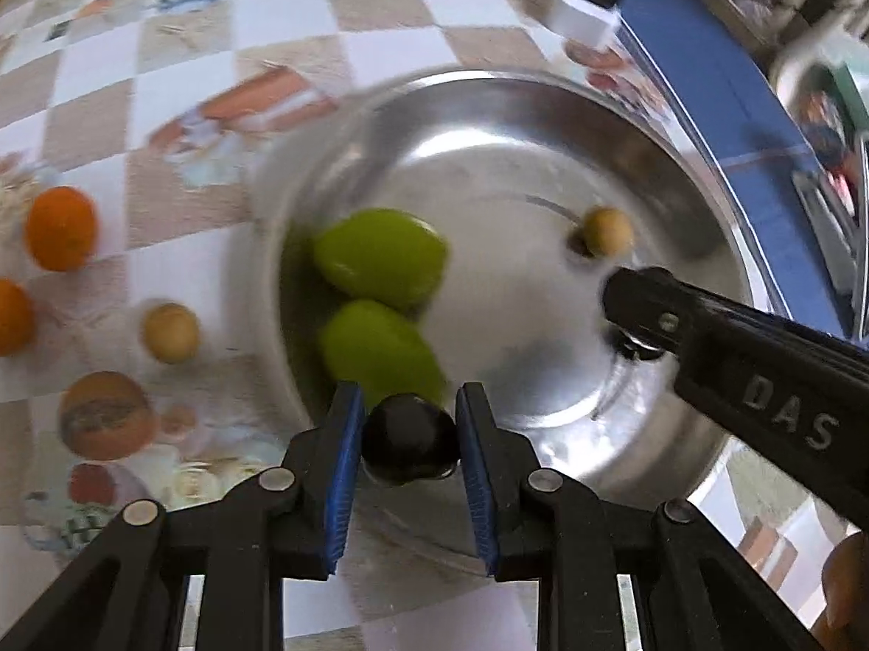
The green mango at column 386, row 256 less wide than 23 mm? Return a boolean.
false
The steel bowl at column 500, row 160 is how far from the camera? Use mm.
228 mm
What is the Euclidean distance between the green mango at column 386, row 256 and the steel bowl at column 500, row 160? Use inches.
4 in
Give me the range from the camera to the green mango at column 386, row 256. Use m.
0.17 m
